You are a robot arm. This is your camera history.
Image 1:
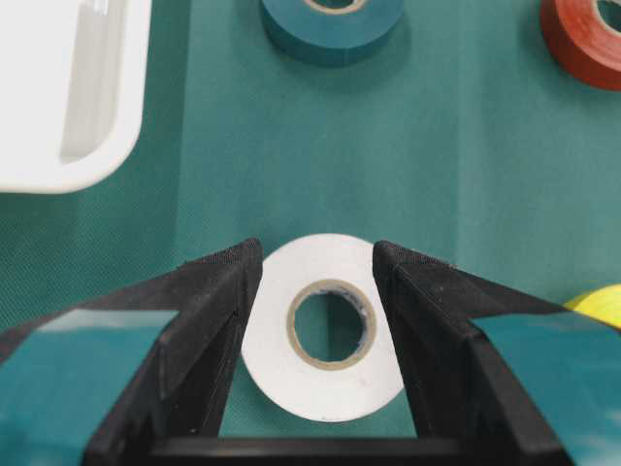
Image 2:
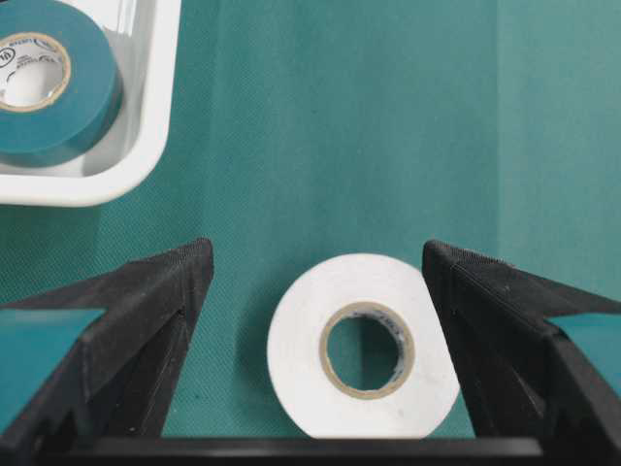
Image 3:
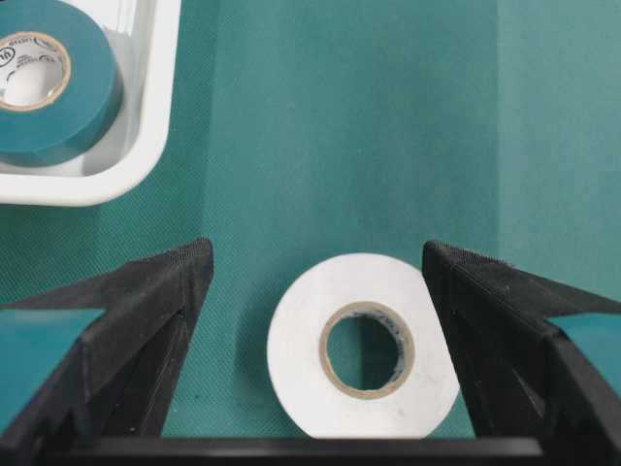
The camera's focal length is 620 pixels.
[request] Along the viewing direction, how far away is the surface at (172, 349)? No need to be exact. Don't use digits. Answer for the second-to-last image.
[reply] Six inches
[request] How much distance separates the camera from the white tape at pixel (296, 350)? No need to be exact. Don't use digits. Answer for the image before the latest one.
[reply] Nine inches
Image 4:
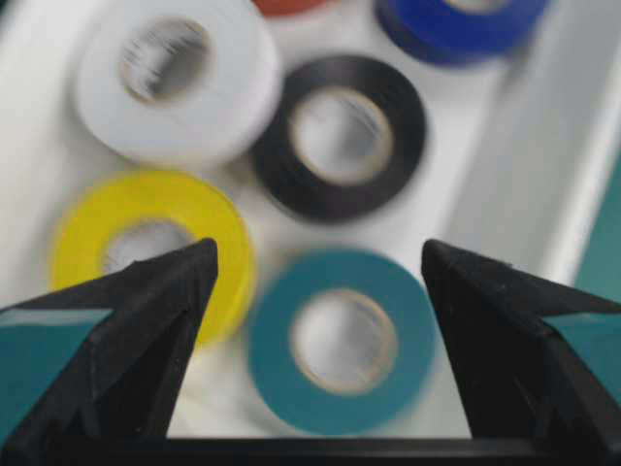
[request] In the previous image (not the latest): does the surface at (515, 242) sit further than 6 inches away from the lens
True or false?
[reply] True
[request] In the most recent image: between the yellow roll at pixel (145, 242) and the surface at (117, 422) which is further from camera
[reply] The yellow roll at pixel (145, 242)
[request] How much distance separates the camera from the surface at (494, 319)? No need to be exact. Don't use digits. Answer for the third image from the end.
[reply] Four inches
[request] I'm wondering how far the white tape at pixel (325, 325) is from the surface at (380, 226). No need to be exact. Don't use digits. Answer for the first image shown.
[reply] Two inches
